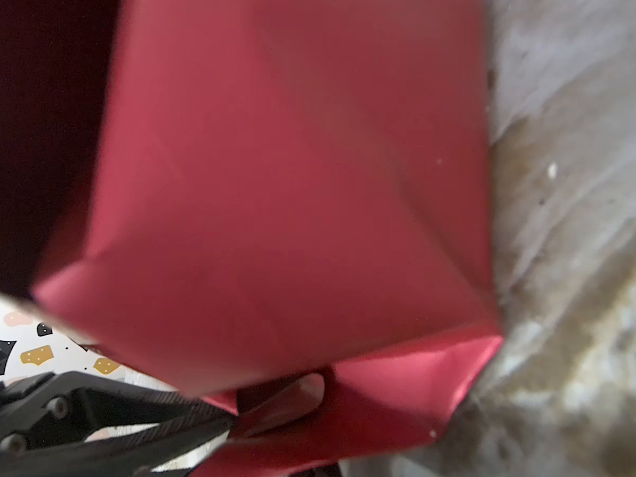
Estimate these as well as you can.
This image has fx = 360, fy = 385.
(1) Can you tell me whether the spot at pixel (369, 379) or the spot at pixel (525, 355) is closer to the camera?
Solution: spot at pixel (525, 355)
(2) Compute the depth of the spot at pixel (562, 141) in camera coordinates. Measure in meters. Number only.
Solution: 0.073
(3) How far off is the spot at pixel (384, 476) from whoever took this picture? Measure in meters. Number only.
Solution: 0.093
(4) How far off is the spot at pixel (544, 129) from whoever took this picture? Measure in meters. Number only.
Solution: 0.077
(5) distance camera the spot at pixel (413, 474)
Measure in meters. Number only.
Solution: 0.086
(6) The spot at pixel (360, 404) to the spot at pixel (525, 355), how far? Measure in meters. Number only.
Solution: 0.042
